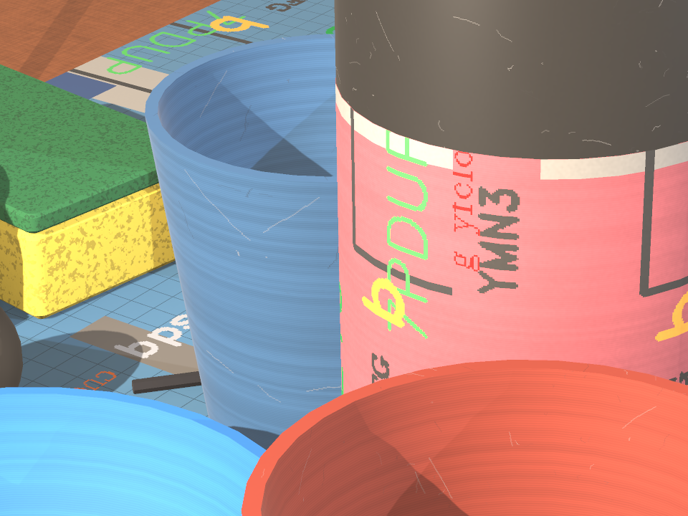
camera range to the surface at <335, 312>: 51.2 cm
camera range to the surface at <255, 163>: 57.4 cm
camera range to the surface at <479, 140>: 37.8 cm
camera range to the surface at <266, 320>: 51.8 cm
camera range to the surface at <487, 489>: 39.3 cm
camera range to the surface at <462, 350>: 39.7 cm
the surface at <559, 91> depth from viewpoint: 37.1 cm
